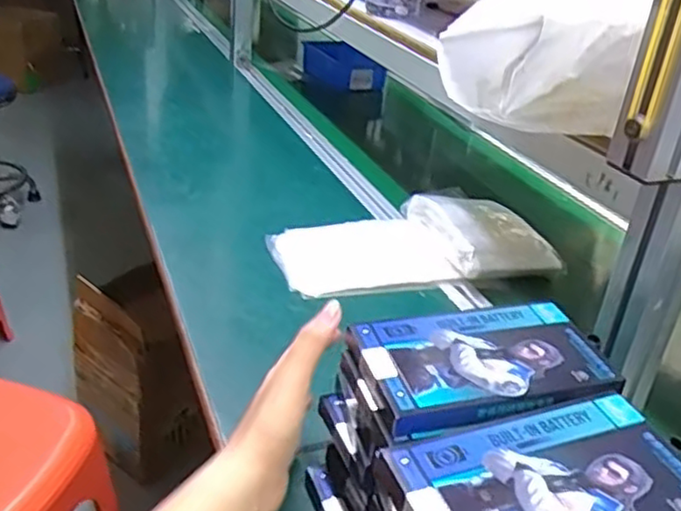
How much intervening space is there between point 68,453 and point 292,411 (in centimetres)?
56.8

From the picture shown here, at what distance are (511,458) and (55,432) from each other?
75.4 cm

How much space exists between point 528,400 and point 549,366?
0.036 metres

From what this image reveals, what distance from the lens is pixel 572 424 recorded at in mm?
416

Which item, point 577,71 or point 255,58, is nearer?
point 577,71

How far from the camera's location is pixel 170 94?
2494mm

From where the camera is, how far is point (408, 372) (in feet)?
1.480

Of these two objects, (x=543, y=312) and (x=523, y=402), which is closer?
(x=523, y=402)

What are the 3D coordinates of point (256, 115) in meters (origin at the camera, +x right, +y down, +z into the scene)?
(-0.190, -0.320, 1.595)

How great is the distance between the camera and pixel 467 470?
15.02 inches

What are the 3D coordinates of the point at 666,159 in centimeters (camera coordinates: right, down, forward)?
(21.3, -6.2, 45.7)

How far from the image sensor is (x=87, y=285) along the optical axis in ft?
4.253

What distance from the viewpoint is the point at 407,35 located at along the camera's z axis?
3.202 feet

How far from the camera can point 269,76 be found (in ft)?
4.650

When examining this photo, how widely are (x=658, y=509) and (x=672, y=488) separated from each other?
0.060ft

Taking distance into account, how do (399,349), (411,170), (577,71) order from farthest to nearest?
(411,170) → (577,71) → (399,349)

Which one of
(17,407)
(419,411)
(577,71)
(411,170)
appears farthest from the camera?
(411,170)

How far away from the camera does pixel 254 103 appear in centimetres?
158.6

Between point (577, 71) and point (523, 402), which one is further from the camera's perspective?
point (577, 71)

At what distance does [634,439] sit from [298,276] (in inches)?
17.69

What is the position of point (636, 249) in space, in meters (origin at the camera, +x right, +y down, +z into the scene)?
(0.223, -0.004, 0.528)

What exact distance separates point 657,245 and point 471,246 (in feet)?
1.012

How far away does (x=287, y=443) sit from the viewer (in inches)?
17.00
